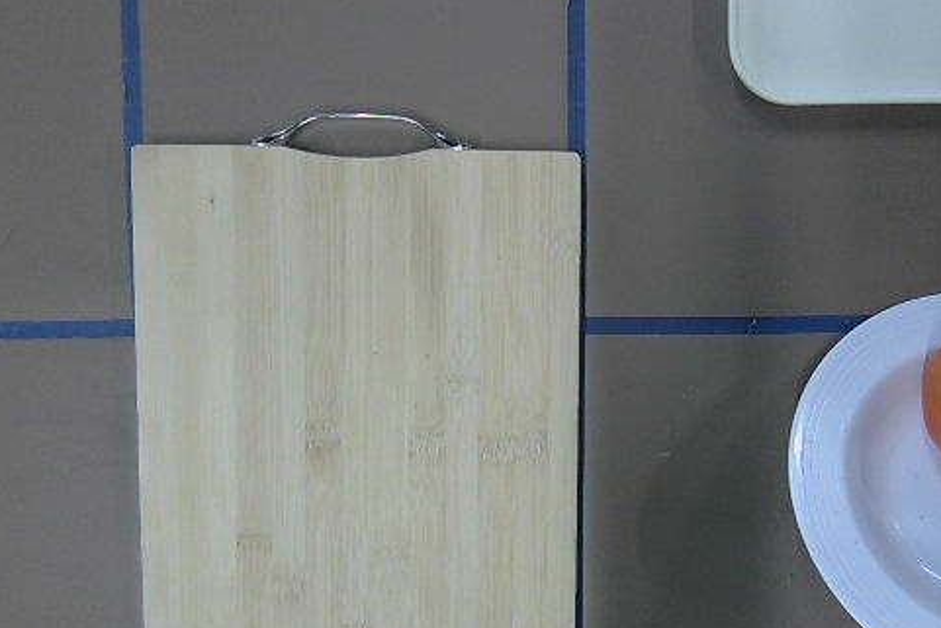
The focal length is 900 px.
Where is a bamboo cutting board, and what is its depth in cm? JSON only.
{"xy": [358, 321], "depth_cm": 50.6}
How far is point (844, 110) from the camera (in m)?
0.509
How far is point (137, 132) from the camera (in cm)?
50.1
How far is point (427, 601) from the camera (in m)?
0.523
